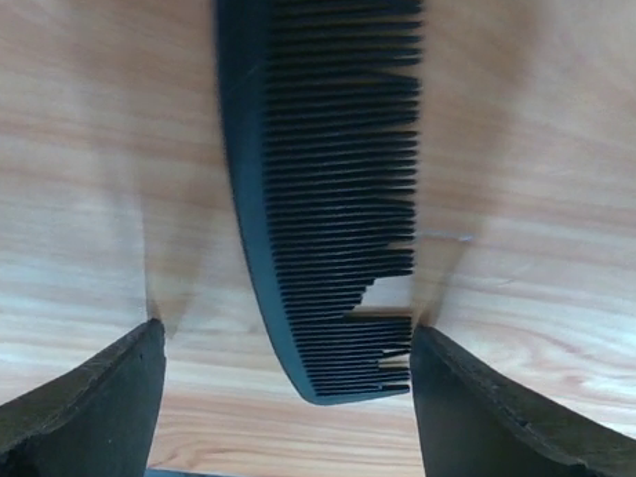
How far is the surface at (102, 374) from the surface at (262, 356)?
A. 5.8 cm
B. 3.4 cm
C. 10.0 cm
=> A. 5.8 cm
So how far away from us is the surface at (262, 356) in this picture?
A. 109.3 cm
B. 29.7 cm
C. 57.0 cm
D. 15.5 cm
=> D. 15.5 cm
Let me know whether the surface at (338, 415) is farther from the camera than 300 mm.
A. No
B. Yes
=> A. No
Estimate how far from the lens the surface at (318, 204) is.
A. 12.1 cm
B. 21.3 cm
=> A. 12.1 cm
